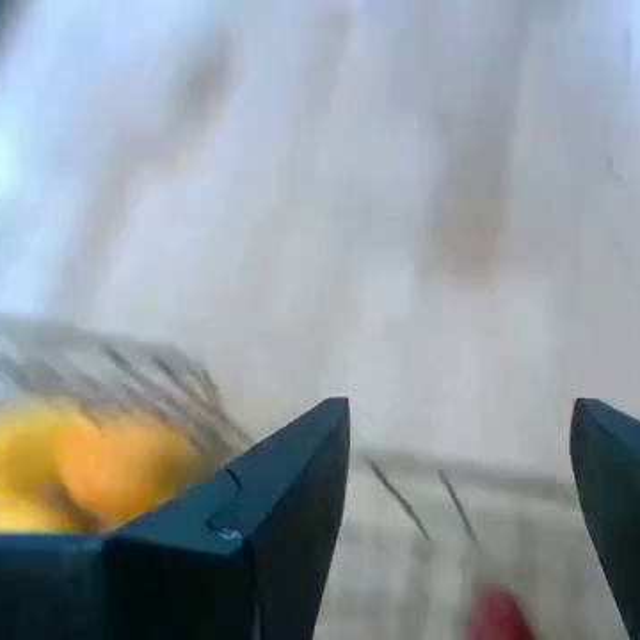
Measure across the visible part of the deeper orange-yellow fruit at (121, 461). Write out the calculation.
Physical span ≈ 6.2 cm
Endpoints: (68, 495), (172, 430)
Span in pixels = √((172 − 68)² + (495 − 430)²) = 123 px
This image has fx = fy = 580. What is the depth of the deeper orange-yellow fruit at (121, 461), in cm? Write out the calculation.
Depth = focal length × physical span ÷ span in pixels = 580 × 6.2 ÷ 123 = 29.2 cm
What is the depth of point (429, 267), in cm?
36.1
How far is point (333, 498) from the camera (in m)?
0.097
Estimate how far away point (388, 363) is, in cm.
34.4
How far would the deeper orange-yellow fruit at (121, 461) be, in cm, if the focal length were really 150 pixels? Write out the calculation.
Depth = focal length × physical span ÷ span in pixels = 150 × 6.2 ÷ 123 = 7.6 cm
